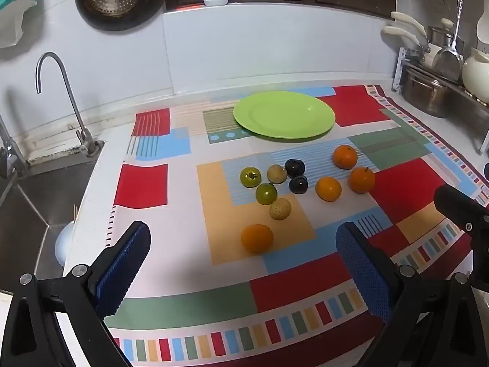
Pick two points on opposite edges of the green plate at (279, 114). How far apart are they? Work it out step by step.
Actual size ≈ 21.7 cm
Edge pixels: (233, 111), (335, 118)
Size in the image = sqrt((335 - 233)^2 + (118 - 111)^2) = 102 px
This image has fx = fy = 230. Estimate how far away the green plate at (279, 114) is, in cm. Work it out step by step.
Distance from the camera = focal length * actual size / size in the image = 230 * 21.7 / 102 = 48.9 cm
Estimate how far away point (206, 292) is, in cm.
20.2
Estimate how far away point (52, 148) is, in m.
0.453
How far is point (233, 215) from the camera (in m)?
0.283
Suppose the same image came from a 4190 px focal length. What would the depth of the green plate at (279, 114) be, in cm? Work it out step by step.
Distance from the camera = focal length * actual size / size in the image = 4190 * 21.7 / 102 = 891.4 cm
